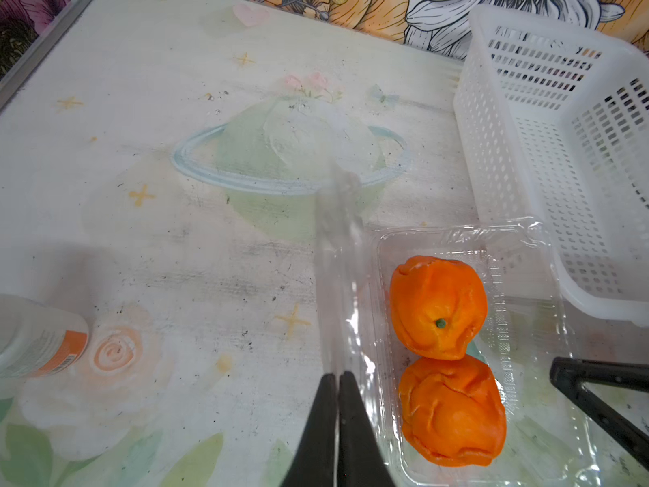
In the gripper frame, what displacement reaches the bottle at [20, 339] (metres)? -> Left by 0.173 metres, then down by 0.025 metres, then forward by 0.046 metres
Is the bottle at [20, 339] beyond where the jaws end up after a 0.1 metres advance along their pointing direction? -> No
